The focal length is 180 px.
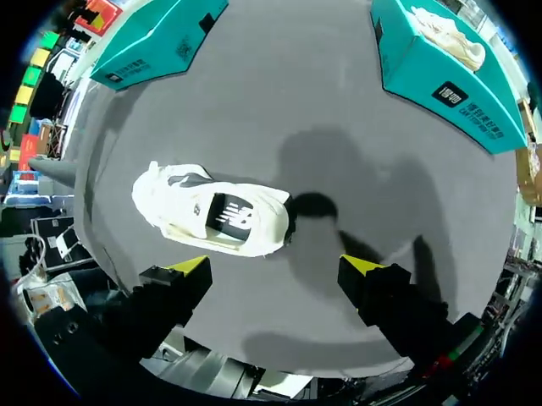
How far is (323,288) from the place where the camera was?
0.816ft

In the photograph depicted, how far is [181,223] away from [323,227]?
7.54 inches

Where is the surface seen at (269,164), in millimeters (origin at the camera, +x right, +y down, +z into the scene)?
(-8, -45, 264)

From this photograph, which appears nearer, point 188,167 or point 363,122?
point 363,122

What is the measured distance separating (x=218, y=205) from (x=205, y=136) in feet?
0.43

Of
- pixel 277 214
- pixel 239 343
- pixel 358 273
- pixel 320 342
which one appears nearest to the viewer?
pixel 358 273

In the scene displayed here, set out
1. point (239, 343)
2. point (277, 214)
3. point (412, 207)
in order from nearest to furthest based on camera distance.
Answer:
point (277, 214), point (412, 207), point (239, 343)

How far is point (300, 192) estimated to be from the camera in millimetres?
257

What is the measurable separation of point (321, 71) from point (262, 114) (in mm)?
132

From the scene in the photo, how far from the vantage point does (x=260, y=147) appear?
0.27 meters

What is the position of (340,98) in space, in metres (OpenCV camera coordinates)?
(0.104, -0.153, 0.245)

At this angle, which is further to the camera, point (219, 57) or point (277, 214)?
point (219, 57)

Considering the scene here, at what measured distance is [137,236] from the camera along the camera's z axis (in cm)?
31.5

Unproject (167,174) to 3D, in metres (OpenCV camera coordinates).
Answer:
(-0.161, -0.030, 0.233)

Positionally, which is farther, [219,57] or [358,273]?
[219,57]

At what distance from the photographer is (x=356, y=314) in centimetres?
23.7

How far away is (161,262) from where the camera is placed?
0.30m

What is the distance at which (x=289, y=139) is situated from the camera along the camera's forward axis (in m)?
0.26

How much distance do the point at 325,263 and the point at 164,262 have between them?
0.31m

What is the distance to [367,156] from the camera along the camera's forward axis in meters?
0.24

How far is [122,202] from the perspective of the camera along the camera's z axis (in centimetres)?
32.7

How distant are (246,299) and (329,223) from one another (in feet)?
0.63

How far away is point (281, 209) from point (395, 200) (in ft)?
0.59
